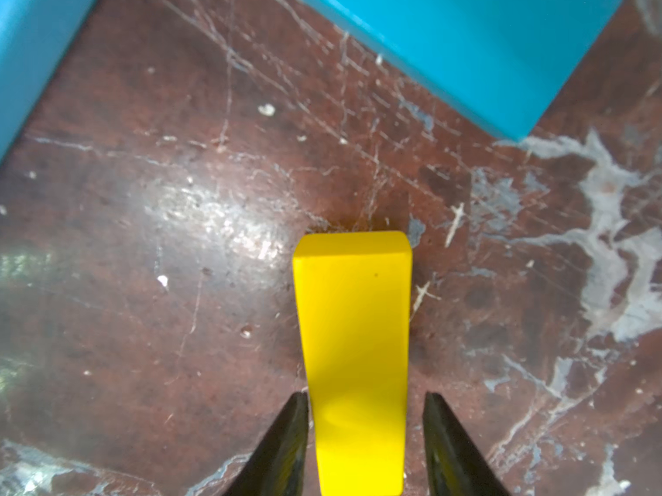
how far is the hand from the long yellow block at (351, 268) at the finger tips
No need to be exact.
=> ~5 centimetres
